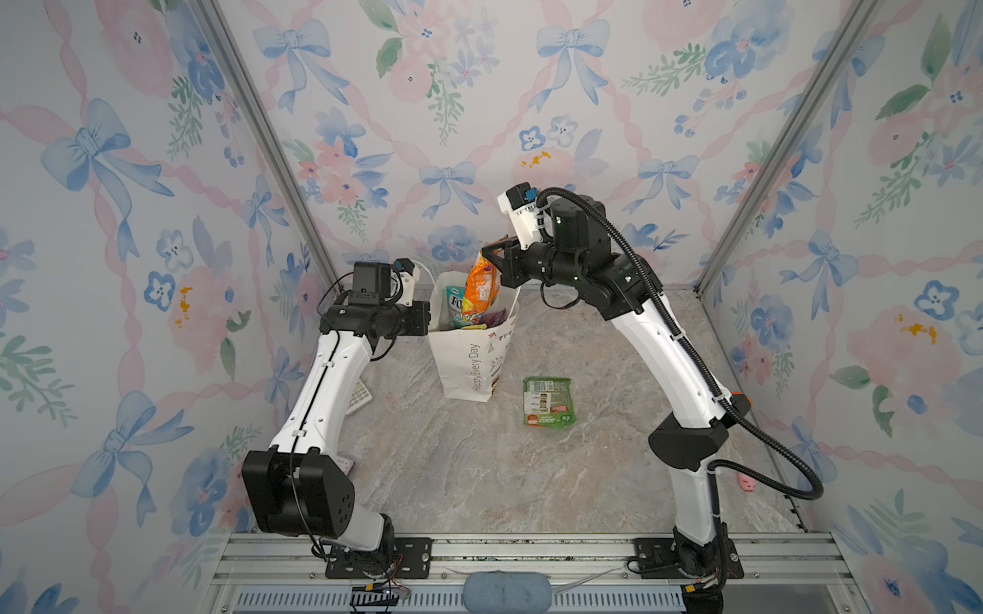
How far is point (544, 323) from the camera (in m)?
1.145
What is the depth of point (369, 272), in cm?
61.0
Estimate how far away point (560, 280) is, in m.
0.562
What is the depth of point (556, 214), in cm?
49.8
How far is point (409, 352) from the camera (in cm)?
107.2
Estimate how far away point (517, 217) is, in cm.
58.0
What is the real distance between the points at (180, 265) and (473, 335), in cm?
51.6
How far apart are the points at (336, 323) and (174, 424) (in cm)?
35.2
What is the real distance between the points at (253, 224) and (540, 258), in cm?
69.3
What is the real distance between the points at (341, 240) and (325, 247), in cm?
6.0
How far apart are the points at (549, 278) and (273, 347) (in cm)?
73.0
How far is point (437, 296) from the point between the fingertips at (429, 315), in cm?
6.9
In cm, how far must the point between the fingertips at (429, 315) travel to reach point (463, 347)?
10.1
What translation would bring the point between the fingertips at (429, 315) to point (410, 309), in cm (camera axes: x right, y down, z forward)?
-1.7, -0.9, -10.4
